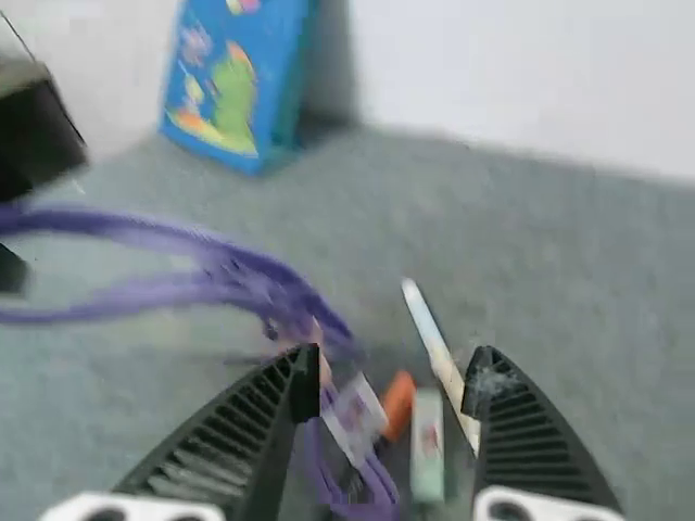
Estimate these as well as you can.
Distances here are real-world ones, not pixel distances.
As the crow flies, point (190, 123) to point (81, 263) is 8.2 inches.
Comparing point (482, 482) with point (53, 59), the nearer to the camera is point (482, 482).
Point (190, 123) is at a depth of 22.7 inches.
The depth at point (81, 263) is 18.2 inches.
The distance between the lens and point (432, 166) is 19.4 inches.
Seen from the camera, point (179, 266) lies at a depth of 17.2 inches.
A string stretched from point (482, 482) to point (53, 59) would measure 46.7 inches.
